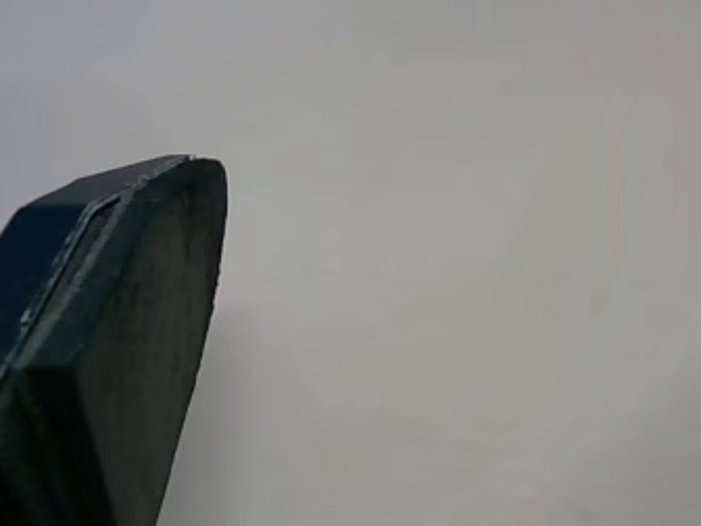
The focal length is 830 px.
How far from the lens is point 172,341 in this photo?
0.269 feet

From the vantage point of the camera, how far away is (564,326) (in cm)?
13.3

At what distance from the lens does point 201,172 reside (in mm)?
92

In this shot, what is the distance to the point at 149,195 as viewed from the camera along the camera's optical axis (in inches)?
3.04

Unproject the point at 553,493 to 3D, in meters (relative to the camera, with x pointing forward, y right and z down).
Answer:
(0.118, 0.030, 0.034)

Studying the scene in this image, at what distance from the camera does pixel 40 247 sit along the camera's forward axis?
6.9 centimetres

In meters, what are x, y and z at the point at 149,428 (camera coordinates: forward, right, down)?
(0.075, -0.017, 0.014)

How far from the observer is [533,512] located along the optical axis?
4.58 inches

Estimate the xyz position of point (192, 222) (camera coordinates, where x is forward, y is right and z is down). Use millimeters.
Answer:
(89, -16, -4)

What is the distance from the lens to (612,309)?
136 mm

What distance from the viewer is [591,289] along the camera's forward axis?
138 mm

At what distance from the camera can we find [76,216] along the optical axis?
2.83 inches
